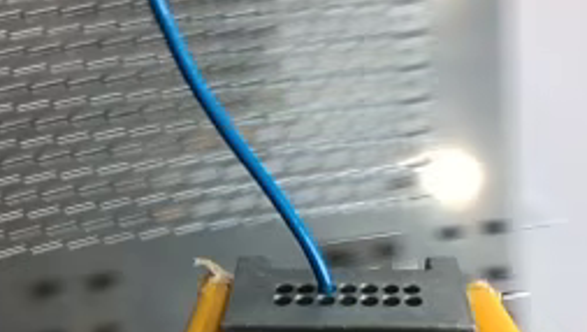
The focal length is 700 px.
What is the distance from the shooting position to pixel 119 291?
0.418 meters

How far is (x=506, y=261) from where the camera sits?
1.433 feet

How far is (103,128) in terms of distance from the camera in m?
0.416

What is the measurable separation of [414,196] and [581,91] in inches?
5.21

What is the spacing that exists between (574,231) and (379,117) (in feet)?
0.513

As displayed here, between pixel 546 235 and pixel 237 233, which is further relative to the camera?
pixel 546 235

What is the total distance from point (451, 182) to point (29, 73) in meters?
0.258

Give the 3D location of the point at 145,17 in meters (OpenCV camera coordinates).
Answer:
(-0.085, -0.086, 0.417)

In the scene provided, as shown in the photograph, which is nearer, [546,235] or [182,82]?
[182,82]

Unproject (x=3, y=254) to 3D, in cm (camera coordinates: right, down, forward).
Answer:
(-16.6, 5.1, 41.3)

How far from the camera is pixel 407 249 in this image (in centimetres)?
43.2

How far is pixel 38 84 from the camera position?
0.413 metres

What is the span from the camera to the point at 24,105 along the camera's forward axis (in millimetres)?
412

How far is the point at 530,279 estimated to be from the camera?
1.501ft

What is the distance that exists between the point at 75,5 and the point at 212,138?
10.6 centimetres

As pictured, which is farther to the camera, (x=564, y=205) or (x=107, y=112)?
(x=564, y=205)

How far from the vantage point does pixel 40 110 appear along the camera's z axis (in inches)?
16.27
